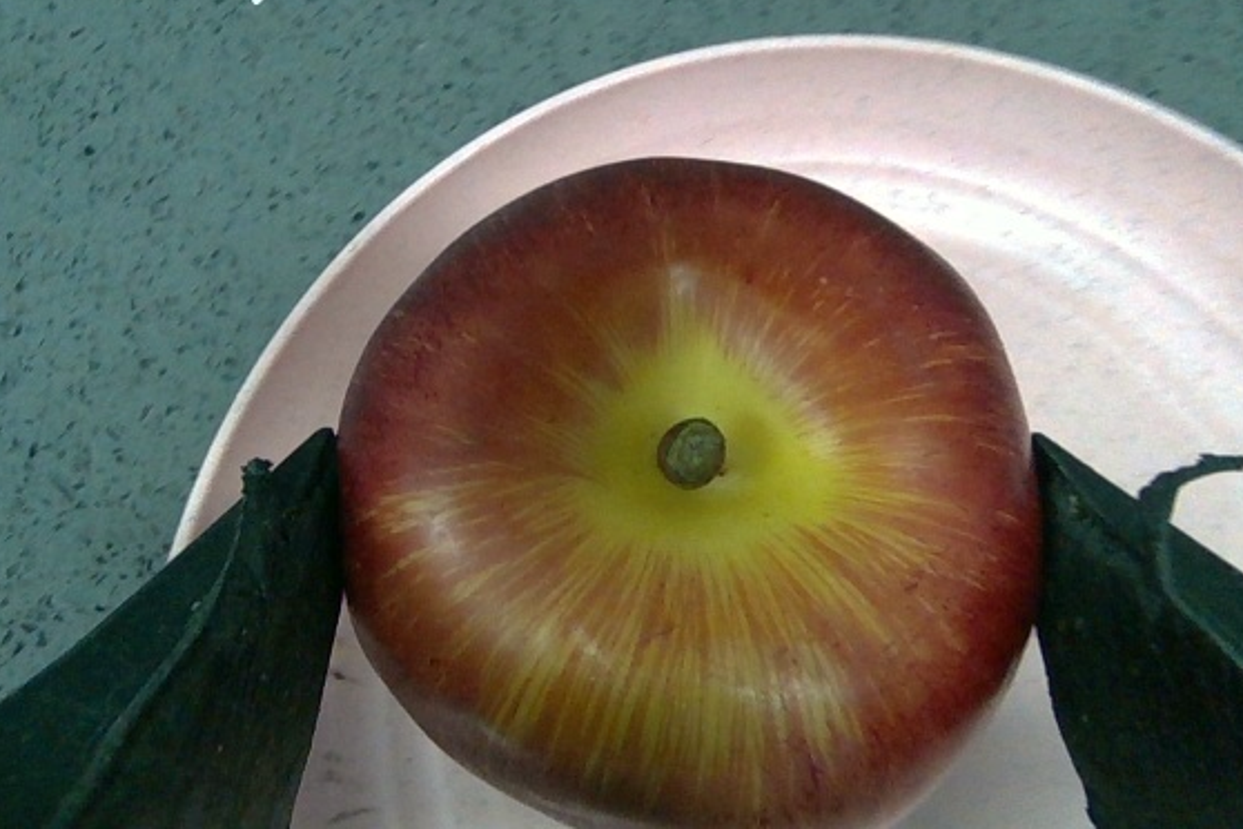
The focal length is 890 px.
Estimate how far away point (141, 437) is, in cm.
16.9
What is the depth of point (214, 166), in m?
0.193
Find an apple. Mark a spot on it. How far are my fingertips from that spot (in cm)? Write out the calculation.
Where the fingertips would meet: at (682, 471), depth ≈ 10.2 cm
Apple: at (691, 504), depth ≈ 7.9 cm
Ahead = object depth - fingertip depth = 7.9 - 10.2 = -2.3 cm
Right of the fingertips ≈ -0.1 cm
Down from the fingertips ≈ -0.1 cm
Distance = √(ahead² + right² + down²) = √((-2.3)² + (-0.1)² + (-0.1)²) = 2.3 cm
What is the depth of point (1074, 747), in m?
0.090
